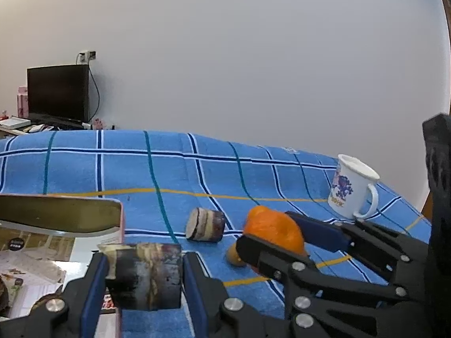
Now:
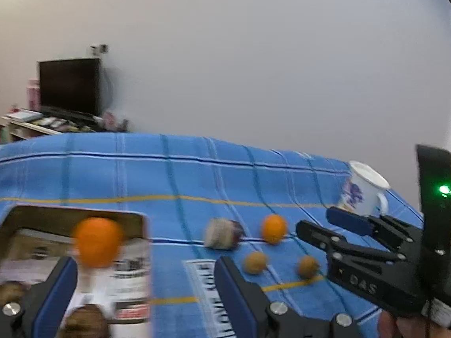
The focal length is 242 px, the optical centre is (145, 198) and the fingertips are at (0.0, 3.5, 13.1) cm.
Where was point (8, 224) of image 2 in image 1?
out of view
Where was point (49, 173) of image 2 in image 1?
[29, 168]
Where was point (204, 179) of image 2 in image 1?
[186, 173]
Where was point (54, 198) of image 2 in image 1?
[33, 193]
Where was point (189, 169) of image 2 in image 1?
[172, 164]
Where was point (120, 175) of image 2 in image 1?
[100, 169]
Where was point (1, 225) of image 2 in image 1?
out of view
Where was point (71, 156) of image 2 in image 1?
[52, 152]
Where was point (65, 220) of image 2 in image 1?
[39, 211]
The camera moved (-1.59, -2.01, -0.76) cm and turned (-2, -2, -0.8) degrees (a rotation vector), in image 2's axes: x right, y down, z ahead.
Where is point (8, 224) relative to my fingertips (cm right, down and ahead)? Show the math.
Same point in image 1: out of view, so can't triangulate
Estimated depth ~ 22.3 cm
Right of the camera ~ -14.3 cm
Down from the camera ~ 2.7 cm
Offset = (right, down, depth) - fingertips = (-14.3, 2.7, 22.3) - (0.0, 3.5, 13.1) = (-14.3, -0.8, 9.2) cm
Between the fingers? no
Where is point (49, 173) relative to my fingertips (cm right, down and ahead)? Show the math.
Same point in image 1: (29, 168)
Lens distortion: noticeable, but triangulation still works here
Corrected for the turn = (29, 168) rotated by (2, 2, 0.8) degrees = (39, 158)
Shift in y = 158 - 173 = -15 px
Pixels from centre = 158 - 198 = -40 px
Depth = (focal length * move down - pixels from centre * move ahead) / shift = (242 * (-2.01) - (-40) * (-0.76)) / (-15) = (-486.42 - 30.4) / (-15) = -516.82 / (-15) = 34.5 cm
Right of the camera ~ -14.5 cm
Down from the camera ~ -3.8 cm
Offset = (right, down, depth) - fingertips = (-14.5, -3.8, 34.5) - (0.0, 3.5, 13.1) = (-14.5, -7.3, 21.4) cm
Between the fingers? no
